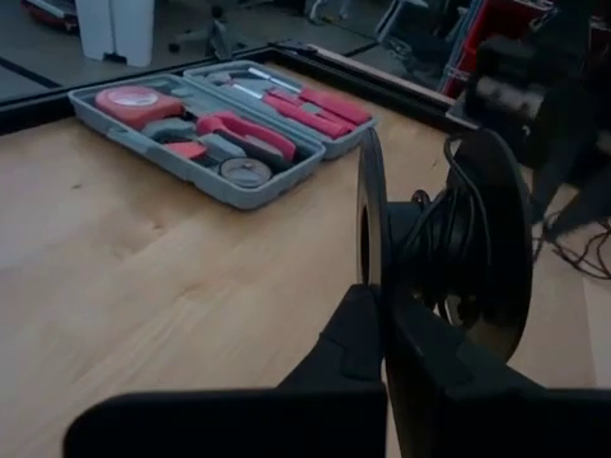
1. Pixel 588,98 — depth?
about 20.7 centimetres
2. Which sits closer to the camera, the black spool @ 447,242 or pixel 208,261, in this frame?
the black spool @ 447,242
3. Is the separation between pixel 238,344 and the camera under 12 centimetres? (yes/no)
no
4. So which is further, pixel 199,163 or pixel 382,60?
pixel 382,60
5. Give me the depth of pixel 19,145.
about 34.6 centimetres
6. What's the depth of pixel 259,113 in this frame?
about 43.0 centimetres
